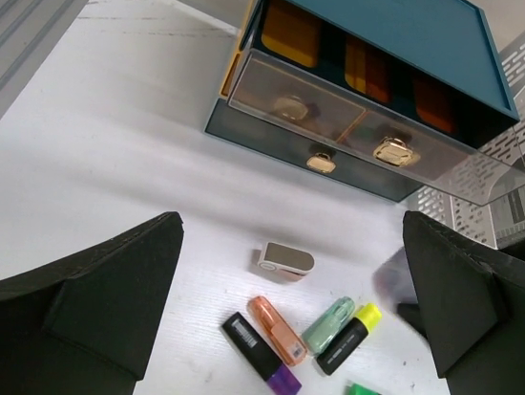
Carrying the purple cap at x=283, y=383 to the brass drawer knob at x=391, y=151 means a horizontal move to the right in the frame.
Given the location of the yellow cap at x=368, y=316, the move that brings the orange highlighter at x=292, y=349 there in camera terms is 9.4 cm right, 1.4 cm up and 6.2 cm forward.
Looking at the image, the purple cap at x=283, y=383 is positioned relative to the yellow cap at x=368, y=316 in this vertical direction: down.
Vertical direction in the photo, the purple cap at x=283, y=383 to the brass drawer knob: up.
